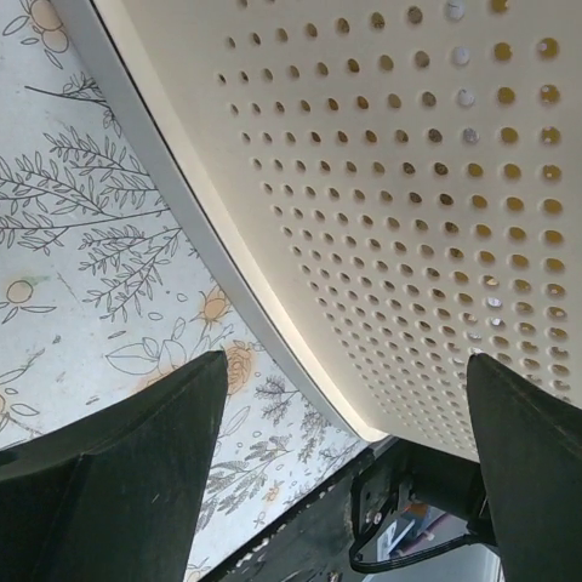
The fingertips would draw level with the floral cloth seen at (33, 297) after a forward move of 3.7 cm.
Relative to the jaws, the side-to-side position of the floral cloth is 11.3 cm to the left.
